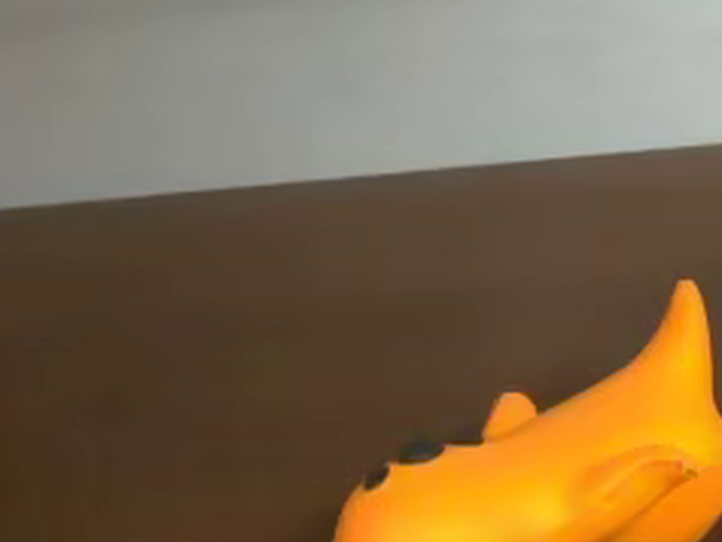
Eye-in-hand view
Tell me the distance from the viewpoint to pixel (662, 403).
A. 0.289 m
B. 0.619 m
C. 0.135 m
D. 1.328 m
A.
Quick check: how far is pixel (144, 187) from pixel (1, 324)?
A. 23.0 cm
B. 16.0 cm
B.
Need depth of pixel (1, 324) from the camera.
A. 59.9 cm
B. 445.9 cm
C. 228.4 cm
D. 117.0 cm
A.
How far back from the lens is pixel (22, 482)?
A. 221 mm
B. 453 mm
B.
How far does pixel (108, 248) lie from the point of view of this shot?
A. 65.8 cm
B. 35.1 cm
A.
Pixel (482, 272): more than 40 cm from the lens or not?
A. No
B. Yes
B.
